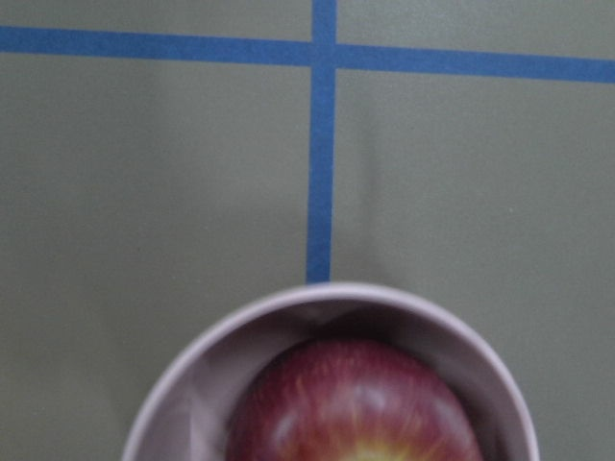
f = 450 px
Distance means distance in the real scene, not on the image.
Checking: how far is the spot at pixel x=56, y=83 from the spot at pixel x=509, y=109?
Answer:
approx. 18.6cm
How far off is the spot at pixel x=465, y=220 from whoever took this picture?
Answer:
approx. 18.9cm
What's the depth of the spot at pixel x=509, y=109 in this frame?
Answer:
approx. 19.0cm
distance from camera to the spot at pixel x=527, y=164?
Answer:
approx. 19.1cm
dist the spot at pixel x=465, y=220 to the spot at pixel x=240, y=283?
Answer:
approx. 9.8cm
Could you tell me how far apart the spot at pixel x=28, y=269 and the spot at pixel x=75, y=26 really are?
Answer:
approx. 9.8cm
